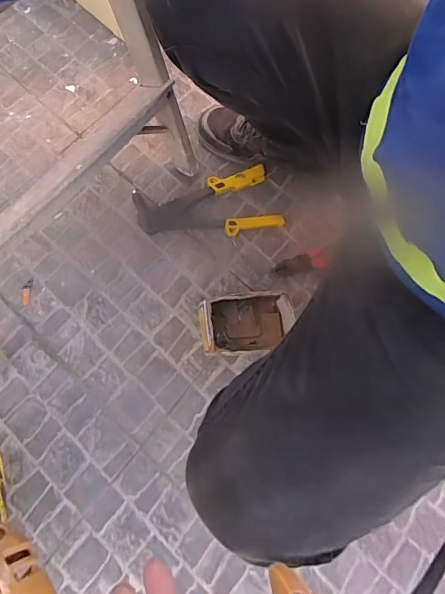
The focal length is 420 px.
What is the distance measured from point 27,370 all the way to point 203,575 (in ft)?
1.250

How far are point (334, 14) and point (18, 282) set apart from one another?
608 mm

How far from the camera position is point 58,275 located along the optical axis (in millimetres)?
694

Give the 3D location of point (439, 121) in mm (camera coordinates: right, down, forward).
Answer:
(124, -105, 245)

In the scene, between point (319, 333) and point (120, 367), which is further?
point (120, 367)

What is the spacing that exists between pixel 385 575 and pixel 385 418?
1.436ft

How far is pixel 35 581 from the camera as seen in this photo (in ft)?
0.687

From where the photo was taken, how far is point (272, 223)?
74.8cm

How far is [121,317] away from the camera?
2.328ft

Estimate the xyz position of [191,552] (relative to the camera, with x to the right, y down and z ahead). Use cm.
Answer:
(-5.7, 34.2, 70.4)

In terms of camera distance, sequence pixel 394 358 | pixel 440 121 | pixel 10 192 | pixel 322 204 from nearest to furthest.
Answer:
pixel 440 121 < pixel 394 358 < pixel 10 192 < pixel 322 204

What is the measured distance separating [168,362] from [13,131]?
1.693ft

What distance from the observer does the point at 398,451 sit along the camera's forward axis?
424 millimetres

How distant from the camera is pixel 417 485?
444 mm

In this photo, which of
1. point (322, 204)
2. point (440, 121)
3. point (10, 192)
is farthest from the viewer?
point (322, 204)

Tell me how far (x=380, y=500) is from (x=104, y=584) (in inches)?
17.07

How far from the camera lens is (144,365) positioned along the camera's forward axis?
708mm

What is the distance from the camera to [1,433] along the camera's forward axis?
659 mm

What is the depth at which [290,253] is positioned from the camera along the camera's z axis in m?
0.767

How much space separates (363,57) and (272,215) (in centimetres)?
38.1

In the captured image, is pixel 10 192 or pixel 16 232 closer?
pixel 16 232

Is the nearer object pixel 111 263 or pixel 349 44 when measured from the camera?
pixel 349 44

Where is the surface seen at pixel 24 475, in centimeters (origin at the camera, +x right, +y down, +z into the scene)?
(-30.0, 25.1, 66.4)
